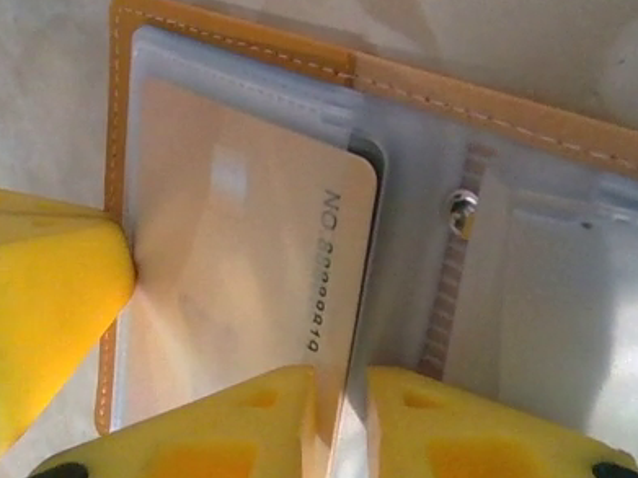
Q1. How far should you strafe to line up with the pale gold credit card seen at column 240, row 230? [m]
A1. left: 0.016

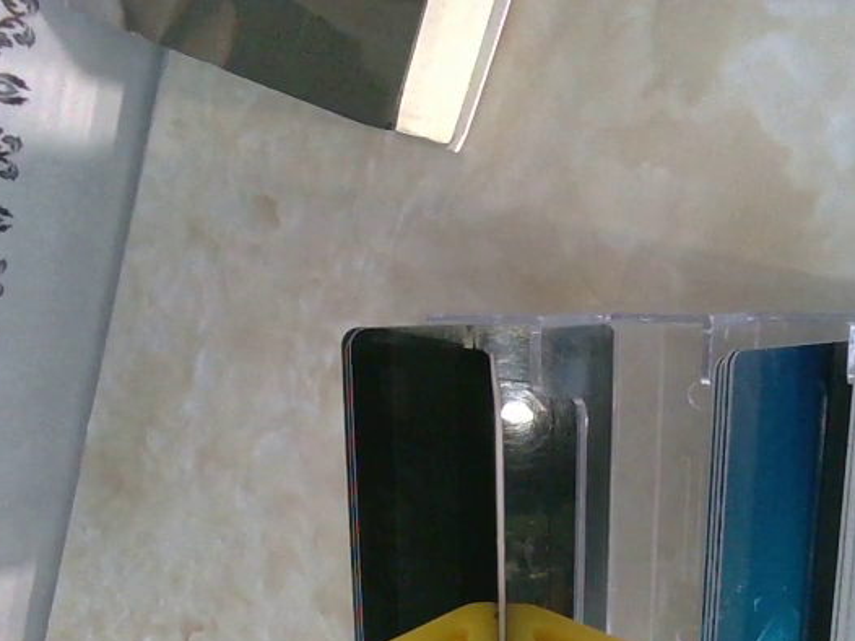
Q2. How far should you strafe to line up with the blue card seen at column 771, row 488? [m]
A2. right: 0.055

